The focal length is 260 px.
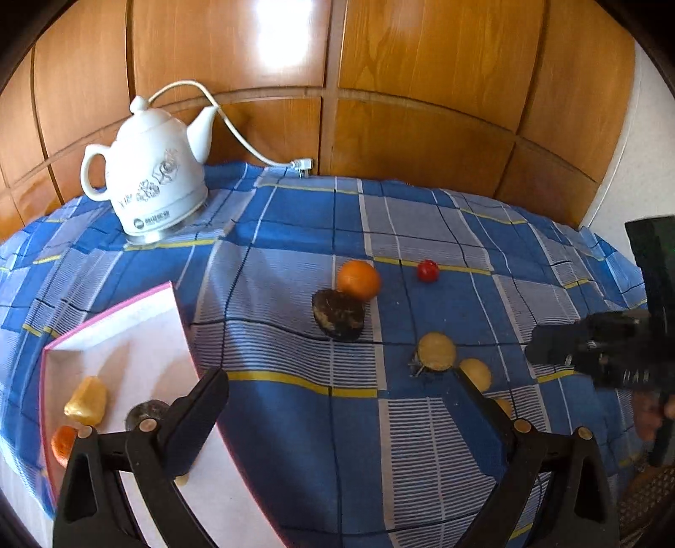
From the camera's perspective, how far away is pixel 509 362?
0.216 metres

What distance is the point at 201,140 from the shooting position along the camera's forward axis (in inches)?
10.35

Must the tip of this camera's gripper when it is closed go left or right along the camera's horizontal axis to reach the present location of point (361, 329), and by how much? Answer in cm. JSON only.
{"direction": "right", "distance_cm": 2.1}

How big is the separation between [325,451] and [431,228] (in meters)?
0.318

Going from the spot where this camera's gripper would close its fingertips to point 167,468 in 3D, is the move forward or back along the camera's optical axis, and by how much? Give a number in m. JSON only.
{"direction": "back", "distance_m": 0.079}

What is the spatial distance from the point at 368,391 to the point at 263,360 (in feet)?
0.272

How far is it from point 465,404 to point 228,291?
0.206m

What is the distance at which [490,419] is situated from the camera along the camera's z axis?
0.219 ft

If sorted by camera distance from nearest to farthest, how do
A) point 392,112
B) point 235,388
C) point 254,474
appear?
1. point 254,474
2. point 235,388
3. point 392,112

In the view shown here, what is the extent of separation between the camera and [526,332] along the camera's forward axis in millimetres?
242

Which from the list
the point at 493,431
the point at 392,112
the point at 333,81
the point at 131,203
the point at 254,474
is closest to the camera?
the point at 493,431

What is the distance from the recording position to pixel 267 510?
4.71 inches

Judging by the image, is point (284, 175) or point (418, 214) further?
point (284, 175)

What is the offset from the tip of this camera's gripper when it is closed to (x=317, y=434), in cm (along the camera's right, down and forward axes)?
(-1.2, 5.8, 2.2)

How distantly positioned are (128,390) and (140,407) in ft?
0.147

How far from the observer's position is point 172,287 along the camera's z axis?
0.648 ft

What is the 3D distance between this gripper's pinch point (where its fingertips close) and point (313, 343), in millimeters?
84

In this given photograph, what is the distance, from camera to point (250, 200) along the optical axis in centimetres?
35.4

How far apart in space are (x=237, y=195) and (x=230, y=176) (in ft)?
0.259

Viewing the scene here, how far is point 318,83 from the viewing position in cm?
31.6

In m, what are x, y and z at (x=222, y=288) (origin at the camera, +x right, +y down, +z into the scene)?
(-0.104, -0.006, 0.223)

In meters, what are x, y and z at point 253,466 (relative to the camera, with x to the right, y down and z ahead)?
(-0.055, 0.115, 0.139)

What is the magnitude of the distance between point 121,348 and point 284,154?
403 mm

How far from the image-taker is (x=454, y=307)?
0.257 meters

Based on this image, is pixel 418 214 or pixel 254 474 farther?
pixel 418 214

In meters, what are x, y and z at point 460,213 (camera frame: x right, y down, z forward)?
(0.213, -0.138, 0.391)

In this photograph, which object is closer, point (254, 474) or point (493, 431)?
point (493, 431)
